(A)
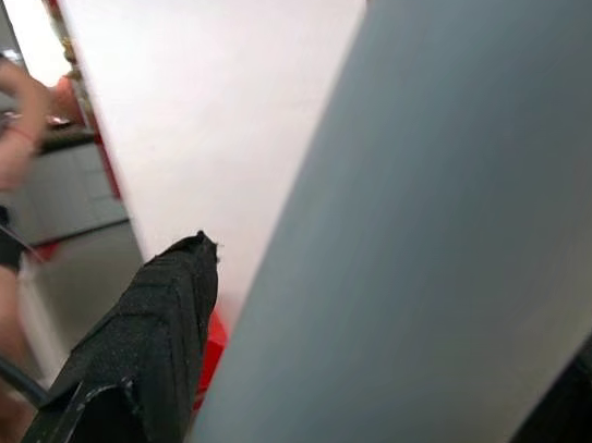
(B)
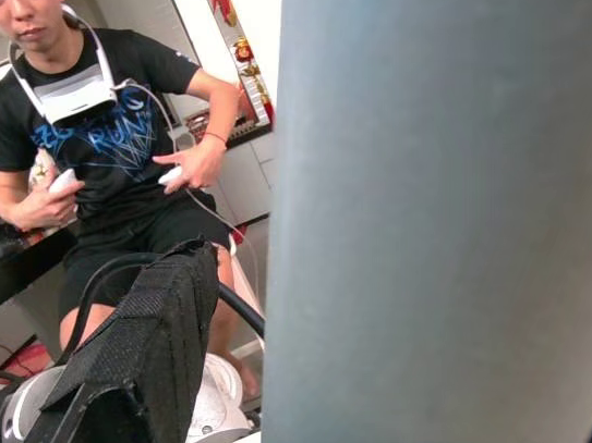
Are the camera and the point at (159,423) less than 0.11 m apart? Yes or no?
yes
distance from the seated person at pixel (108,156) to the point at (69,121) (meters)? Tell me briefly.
Around 0.121 m.
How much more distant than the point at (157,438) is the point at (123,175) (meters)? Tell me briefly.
Approximately 1.061 m.
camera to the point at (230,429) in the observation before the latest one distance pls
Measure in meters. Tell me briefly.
Depth: 0.061 m.
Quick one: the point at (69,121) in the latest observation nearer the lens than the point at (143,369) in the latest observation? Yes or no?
no
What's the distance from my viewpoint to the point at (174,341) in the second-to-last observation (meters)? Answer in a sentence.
The depth is 0.073 m.
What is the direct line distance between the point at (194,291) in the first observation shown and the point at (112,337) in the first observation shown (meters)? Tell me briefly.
Around 0.021 m, point to point.
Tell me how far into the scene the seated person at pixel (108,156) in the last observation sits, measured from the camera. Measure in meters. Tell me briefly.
Depth: 1.115 m.
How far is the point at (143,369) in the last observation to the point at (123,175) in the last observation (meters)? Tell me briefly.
Looks like 1.153 m.
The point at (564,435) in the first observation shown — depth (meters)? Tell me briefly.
Depth: 0.065 m.
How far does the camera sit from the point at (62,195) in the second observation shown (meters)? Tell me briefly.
Looks like 1.067 m.
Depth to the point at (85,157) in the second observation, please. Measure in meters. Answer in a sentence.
I'd estimate 1.106 m.
